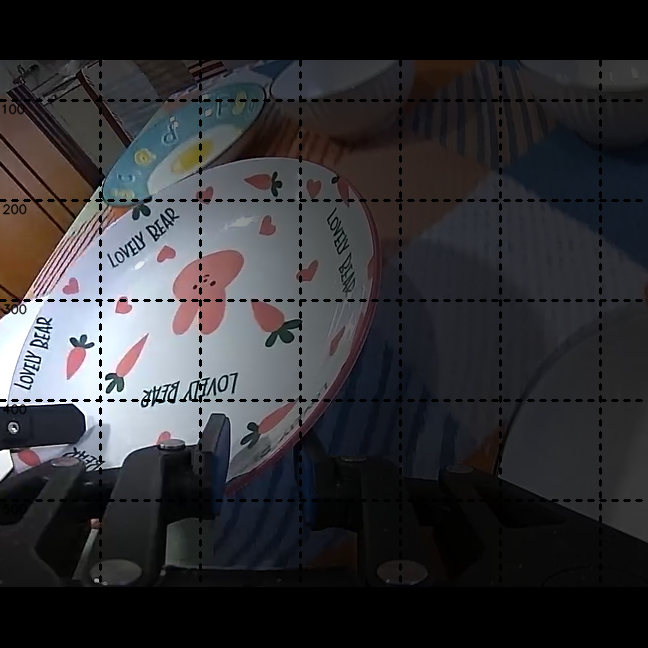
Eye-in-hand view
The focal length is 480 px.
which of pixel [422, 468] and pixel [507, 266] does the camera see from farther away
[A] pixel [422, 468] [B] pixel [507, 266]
B
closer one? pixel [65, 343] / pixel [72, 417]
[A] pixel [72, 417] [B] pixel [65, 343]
A
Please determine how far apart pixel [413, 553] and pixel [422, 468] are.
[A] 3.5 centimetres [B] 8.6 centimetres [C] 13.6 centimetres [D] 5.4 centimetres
C
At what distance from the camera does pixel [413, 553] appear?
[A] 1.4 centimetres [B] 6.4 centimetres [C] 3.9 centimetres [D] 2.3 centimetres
B
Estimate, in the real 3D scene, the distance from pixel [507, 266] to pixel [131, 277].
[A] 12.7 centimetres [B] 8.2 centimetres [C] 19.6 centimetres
C
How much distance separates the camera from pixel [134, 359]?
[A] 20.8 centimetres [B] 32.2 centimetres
A
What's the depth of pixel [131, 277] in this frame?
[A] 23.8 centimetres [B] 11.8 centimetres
A
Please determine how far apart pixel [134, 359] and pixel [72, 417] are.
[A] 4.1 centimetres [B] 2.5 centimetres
A
